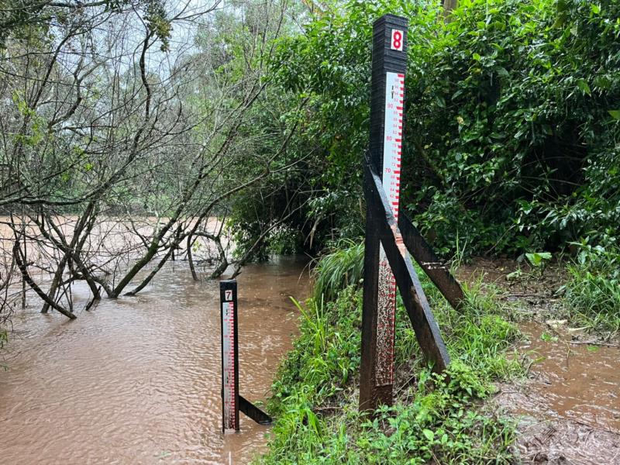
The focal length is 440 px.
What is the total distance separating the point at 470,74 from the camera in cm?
482

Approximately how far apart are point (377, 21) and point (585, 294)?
2.39 meters

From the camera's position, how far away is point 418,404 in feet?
7.36

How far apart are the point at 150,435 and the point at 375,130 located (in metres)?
3.02

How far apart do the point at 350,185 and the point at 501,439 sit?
4895 millimetres

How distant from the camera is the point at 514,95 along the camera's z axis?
14.1 ft

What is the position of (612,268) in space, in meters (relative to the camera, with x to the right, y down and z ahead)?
(2.22, 0.26, 3.26)

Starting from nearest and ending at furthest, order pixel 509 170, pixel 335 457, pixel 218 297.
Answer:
pixel 335 457 < pixel 509 170 < pixel 218 297

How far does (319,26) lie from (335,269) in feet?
9.63

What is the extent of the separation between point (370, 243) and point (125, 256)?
26.8ft

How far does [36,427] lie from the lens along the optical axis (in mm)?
3838

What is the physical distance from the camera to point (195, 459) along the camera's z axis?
3.30m

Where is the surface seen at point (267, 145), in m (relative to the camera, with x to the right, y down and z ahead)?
(-0.85, -1.76, 8.98)

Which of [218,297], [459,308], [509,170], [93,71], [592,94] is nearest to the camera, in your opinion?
[459,308]

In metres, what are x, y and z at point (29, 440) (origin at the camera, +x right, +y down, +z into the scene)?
(-2.30, 1.70, 3.64)

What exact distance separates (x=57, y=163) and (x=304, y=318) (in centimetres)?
314

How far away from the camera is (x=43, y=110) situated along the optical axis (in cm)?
597

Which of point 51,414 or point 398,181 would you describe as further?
point 51,414

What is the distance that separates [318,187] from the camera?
31.6 feet

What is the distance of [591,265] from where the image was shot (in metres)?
3.42

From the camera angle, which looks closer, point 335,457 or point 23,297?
point 335,457

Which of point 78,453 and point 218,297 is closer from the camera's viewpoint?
point 78,453

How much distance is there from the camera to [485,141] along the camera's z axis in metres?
4.65
